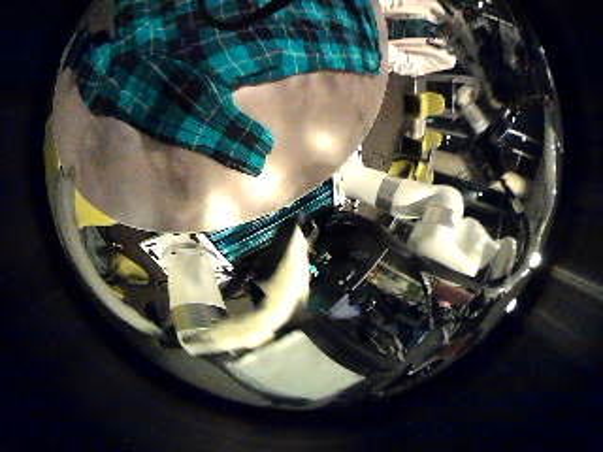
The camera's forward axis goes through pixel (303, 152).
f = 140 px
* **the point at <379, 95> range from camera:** 0.348 m
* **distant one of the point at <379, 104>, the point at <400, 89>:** the point at <400, 89>
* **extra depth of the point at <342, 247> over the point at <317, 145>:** 0.082 m
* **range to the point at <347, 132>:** 0.290 m
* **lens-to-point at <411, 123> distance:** 2.929 m
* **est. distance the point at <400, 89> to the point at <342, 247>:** 2.886 m
